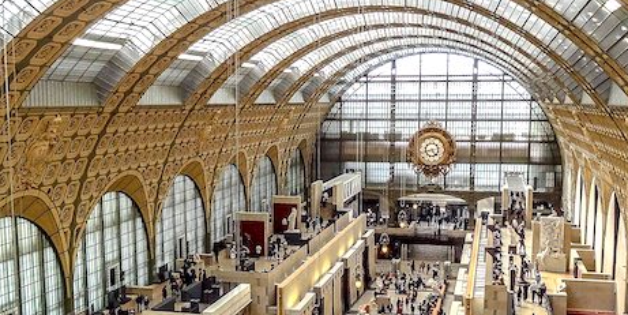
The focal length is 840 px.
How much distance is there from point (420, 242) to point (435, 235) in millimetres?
1584

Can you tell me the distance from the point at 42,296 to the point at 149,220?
956 cm

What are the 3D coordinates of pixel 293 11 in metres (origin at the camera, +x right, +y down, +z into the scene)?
(-0.95, -6.61, 38.29)

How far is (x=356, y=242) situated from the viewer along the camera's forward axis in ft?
185

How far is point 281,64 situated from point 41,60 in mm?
22133

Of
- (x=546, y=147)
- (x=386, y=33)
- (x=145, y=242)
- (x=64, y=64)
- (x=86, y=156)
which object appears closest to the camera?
(x=64, y=64)

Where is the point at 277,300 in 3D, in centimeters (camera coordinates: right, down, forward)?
(-170, 659, 3817)

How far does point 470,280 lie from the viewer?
118ft

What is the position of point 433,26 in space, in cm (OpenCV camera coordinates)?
(672, -734, 4784)

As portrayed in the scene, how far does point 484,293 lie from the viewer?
33113 mm

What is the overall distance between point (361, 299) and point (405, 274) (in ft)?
18.5

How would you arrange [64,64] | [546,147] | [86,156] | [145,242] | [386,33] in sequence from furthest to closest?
[546,147], [386,33], [145,242], [86,156], [64,64]

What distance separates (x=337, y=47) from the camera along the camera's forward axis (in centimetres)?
5539

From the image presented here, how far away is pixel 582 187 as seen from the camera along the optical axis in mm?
53313

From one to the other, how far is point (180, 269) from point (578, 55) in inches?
1017

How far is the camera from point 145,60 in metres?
31.6

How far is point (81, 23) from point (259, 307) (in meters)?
17.7

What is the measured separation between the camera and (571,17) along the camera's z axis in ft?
70.2

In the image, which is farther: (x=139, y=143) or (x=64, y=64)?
(x=139, y=143)

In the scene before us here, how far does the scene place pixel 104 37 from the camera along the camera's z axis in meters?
29.6

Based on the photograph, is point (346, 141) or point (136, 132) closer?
point (136, 132)

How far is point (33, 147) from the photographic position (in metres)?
29.7

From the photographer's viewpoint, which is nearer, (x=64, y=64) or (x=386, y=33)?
(x=64, y=64)
